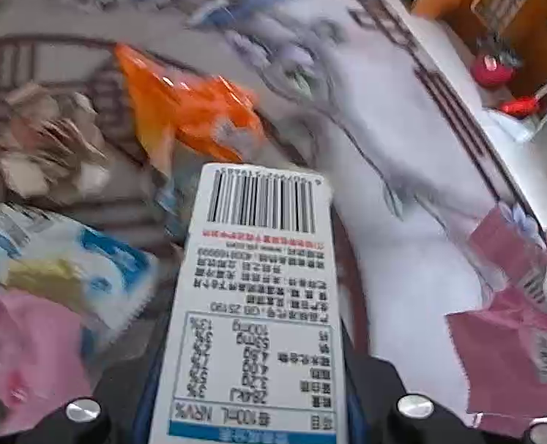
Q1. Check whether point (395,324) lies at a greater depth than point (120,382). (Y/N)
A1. Y

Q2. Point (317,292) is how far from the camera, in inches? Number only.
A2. 4.1

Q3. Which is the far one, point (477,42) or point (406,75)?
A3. point (477,42)

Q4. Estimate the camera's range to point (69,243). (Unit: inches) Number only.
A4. 8.1

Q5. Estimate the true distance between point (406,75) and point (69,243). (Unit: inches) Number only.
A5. 15.2

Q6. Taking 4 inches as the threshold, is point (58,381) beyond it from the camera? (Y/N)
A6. Y

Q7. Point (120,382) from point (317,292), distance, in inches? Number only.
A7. 1.9

